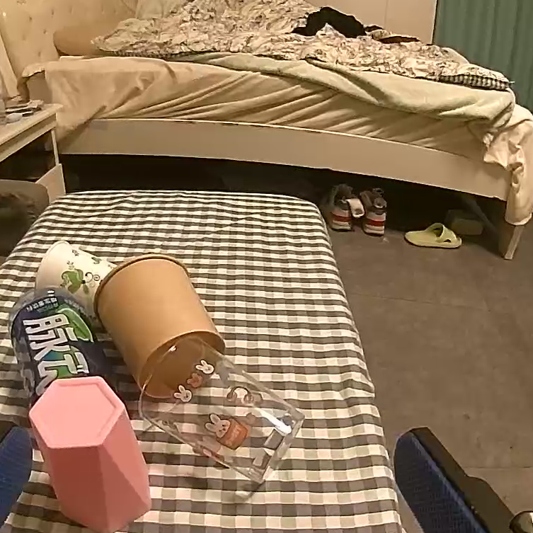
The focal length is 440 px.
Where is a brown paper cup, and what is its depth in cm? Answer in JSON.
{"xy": [146, 303], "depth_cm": 31.9}
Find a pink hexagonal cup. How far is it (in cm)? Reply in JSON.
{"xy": [83, 431], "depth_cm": 20.7}
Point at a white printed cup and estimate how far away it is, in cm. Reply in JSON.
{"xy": [67, 268], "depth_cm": 37.4}
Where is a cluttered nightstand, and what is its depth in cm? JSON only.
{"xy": [28, 159], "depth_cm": 133.9}
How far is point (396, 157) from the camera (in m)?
1.349
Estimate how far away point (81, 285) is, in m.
0.371
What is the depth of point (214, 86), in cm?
133.7
